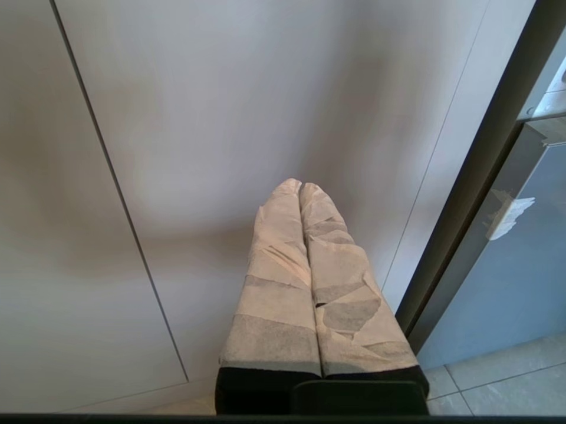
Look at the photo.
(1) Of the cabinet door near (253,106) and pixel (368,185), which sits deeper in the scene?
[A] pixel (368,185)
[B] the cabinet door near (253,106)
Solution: [A]
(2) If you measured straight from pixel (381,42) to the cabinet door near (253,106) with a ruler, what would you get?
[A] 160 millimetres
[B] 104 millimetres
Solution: [A]
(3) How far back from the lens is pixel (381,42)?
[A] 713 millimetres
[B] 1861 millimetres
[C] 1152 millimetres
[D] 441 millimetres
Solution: [D]
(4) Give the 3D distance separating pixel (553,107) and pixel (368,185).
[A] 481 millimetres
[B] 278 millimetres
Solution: [B]
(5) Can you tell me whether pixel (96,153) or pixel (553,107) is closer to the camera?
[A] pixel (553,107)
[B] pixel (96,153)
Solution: [B]
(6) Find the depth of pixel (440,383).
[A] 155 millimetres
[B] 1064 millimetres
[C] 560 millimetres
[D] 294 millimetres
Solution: [B]
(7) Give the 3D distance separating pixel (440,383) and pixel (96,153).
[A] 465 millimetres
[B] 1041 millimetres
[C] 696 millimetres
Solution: [B]
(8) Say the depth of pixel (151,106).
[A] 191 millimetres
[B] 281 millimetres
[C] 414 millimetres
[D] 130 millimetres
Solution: [C]
